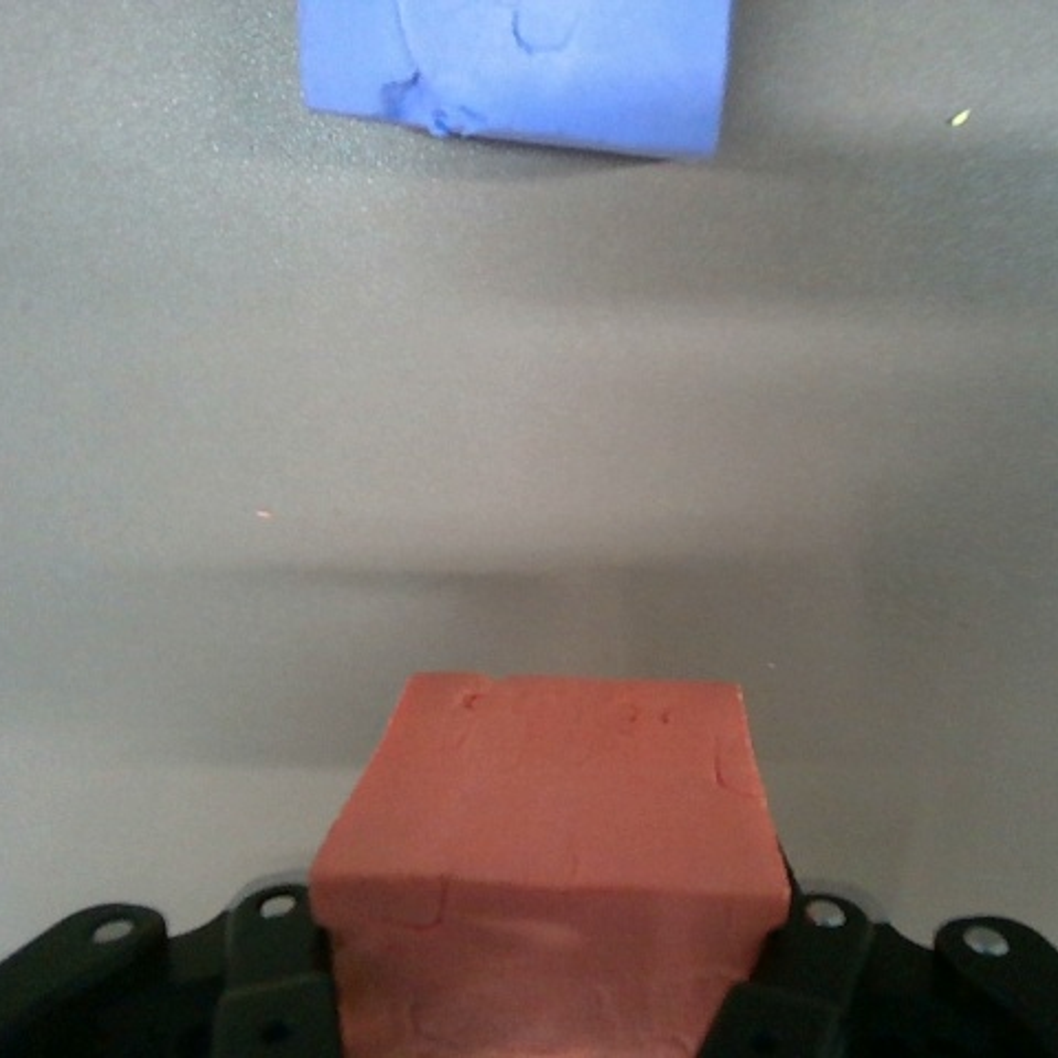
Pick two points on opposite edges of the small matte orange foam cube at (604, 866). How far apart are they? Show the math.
Actual size ≈ 6.1 cm
Endpoints: (314, 866), (783, 866)
Apparent size = 783 - 314 = 469 px
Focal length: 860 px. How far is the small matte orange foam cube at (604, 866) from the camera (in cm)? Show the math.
Depth = focal length * actual size / apparent size = 860 * 6.1 / 469 = 11.2 cm
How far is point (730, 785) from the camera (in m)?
0.128
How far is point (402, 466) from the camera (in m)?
0.208
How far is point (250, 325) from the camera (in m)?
0.195
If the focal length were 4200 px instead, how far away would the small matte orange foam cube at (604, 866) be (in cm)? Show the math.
Depth = focal length * actual size / apparent size = 4200 * 6.1 / 469 = 54.6 cm
